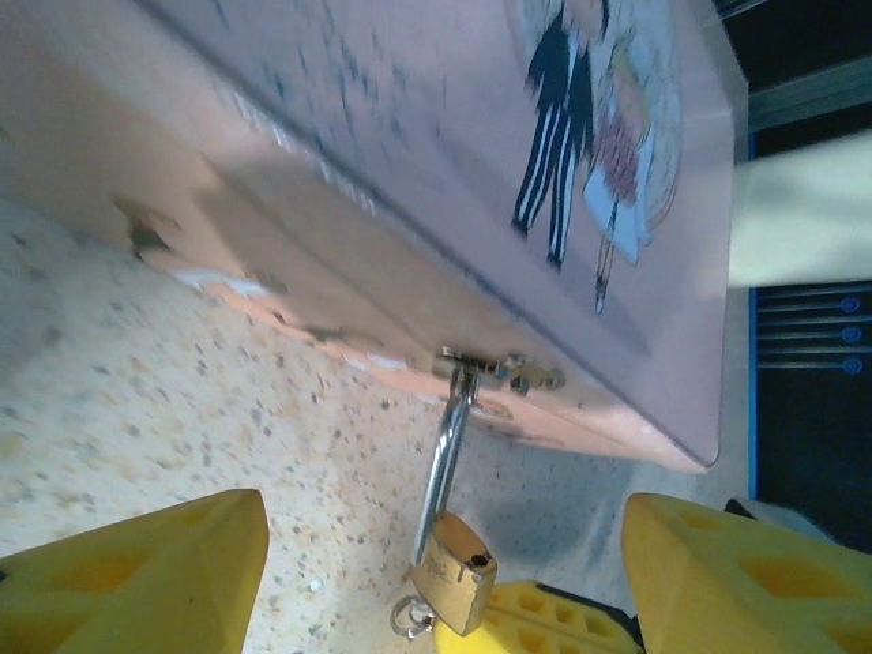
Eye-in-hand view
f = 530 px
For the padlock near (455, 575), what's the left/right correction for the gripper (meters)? Close to 0.004 m to the right.
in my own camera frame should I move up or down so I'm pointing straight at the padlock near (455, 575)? Down, toward the padlock near (455, 575).
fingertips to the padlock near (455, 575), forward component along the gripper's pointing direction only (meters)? 0.037 m in the pointing direction.
